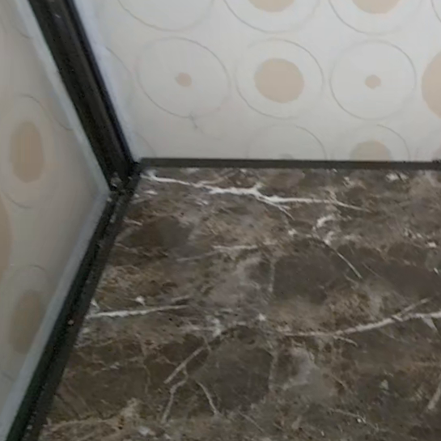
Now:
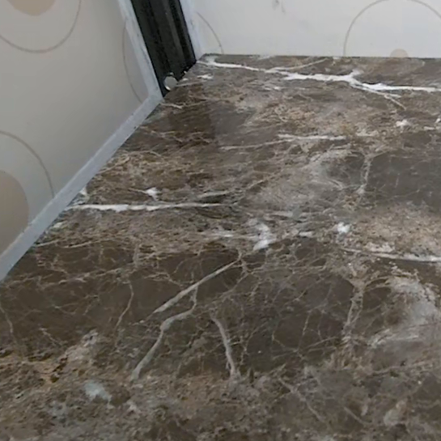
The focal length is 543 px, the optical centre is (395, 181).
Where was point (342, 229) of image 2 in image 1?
[262, 318]
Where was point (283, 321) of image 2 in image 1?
[237, 380]
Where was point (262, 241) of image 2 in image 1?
[217, 330]
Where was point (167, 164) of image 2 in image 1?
[144, 276]
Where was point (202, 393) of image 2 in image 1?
[202, 425]
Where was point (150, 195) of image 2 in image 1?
[140, 302]
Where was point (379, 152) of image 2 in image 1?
[279, 257]
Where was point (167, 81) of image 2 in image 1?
[114, 182]
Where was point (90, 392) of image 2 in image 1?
[142, 432]
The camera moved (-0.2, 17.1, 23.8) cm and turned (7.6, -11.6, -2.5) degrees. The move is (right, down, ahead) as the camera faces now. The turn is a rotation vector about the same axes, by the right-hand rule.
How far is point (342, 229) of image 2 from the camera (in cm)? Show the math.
Match in image 1: (262, 318)
Lens distortion: small, but non-square pixels can throw off triangulation
Depth ≈ 29.8 cm
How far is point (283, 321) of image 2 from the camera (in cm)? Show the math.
Match in image 1: (237, 380)
Lens distortion: small, but non-square pixels can throw off triangulation
Depth ≈ 25.3 cm
